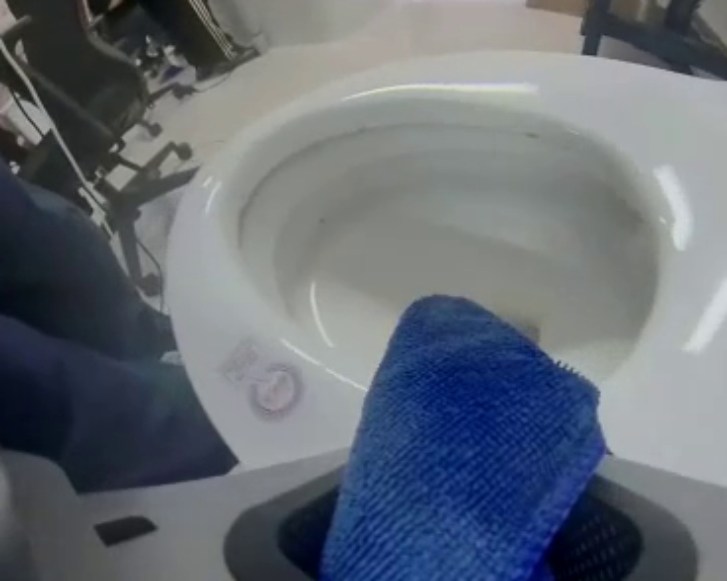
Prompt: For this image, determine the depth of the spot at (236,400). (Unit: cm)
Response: 15.4 centimeters

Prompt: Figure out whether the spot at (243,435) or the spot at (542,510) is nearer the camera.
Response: The spot at (542,510)

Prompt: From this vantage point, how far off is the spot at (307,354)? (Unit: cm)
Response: 15.5 centimeters

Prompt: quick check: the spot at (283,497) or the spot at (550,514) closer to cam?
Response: The spot at (550,514)

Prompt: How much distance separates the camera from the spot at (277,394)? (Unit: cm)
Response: 14.9 centimeters

